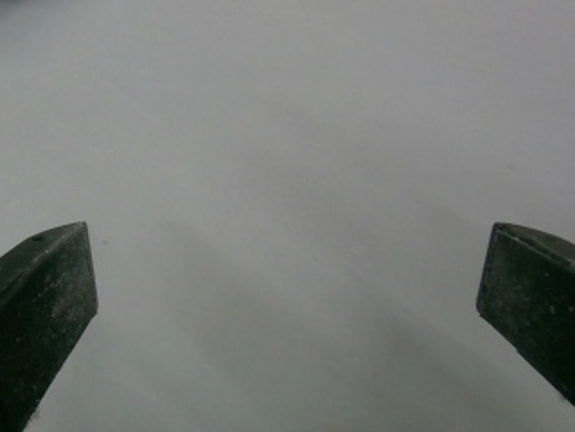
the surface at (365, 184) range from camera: 14.5 cm
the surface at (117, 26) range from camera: 18.6 cm
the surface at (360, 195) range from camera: 14.3 cm
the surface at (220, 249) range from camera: 13.1 cm
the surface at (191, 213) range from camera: 13.7 cm
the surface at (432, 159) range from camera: 15.1 cm
